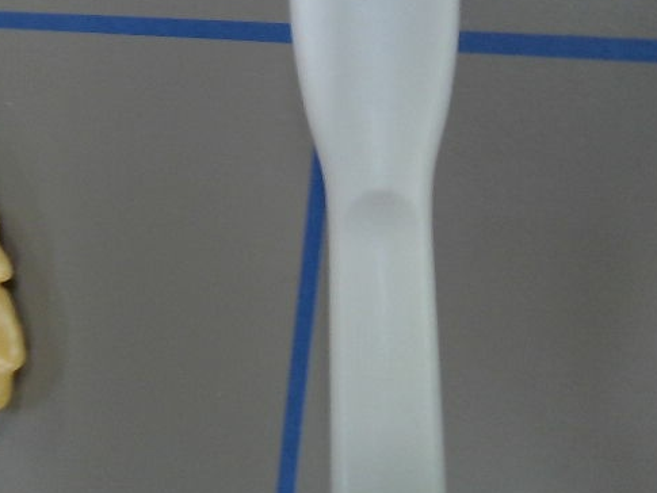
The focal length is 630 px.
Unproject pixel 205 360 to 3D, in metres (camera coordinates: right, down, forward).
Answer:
(-0.068, 0.063, 0.351)

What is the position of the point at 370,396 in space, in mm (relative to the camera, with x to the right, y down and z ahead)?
(11, 39, 164)

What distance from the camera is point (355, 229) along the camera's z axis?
0.172 m

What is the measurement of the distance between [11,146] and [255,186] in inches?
6.29

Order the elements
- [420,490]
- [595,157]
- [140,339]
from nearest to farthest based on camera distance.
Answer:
[420,490]
[595,157]
[140,339]

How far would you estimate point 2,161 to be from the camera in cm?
37.8

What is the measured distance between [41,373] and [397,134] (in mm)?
307

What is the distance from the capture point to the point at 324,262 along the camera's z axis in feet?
1.073

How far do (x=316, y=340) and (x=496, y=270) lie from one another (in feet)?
0.327

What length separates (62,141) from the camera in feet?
1.199

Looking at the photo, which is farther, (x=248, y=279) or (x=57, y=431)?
(x=57, y=431)

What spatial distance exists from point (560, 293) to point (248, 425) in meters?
0.178

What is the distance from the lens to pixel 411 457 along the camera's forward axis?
0.160 metres

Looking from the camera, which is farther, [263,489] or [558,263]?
[263,489]

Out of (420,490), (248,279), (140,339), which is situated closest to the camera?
(420,490)

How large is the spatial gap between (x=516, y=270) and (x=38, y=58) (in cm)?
29.5

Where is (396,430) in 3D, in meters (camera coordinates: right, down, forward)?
(0.017, 0.047, 0.162)

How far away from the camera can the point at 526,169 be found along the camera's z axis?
295 mm

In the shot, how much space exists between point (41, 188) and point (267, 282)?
0.499ft

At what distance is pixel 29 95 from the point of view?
1.210 ft

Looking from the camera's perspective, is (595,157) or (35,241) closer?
(595,157)

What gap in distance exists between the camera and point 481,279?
30.6 centimetres

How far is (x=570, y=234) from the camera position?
0.292 m
